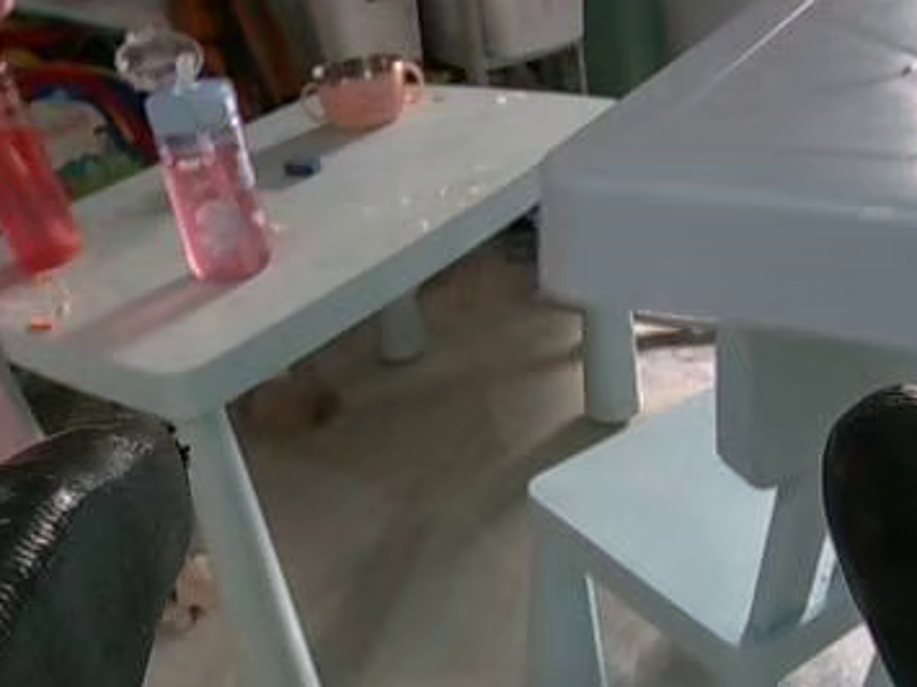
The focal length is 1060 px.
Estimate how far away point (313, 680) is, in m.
1.078
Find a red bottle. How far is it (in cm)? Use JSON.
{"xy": [21, 182], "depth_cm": 107.0}
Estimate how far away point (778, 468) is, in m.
0.622
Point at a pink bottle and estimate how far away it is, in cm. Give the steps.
Pixel: (207, 174)
Opposite edges: (159, 30), (245, 276)
Size in pixels = √((245 - 159)² + (276 - 30)²) = 261 px
Physical size ≈ 24.6 cm
Depth = focal length × physical size / size in pixels = 1060 × 24.6 / 261 = 99.9 cm
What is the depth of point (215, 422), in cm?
89.3
